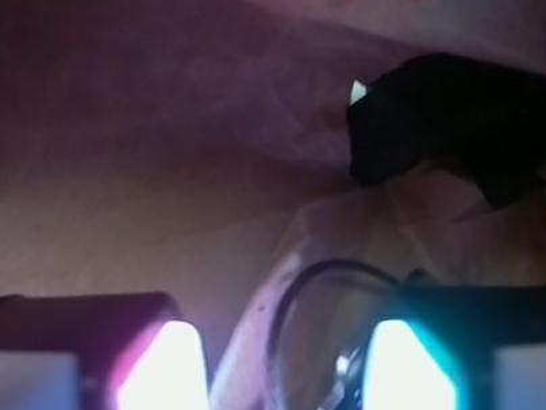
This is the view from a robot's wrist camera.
[request] Estimate the camera's range to point (72, 53).
[reply] approximately 7 cm
[request] Tell me the distance from the viewpoint to point (111, 280).
[reply] approximately 7 cm
[request] Depth to point (108, 284), please.
[reply] approximately 7 cm
[request] What's the distance to point (30, 234) from the camera position?
[reply] approximately 7 cm
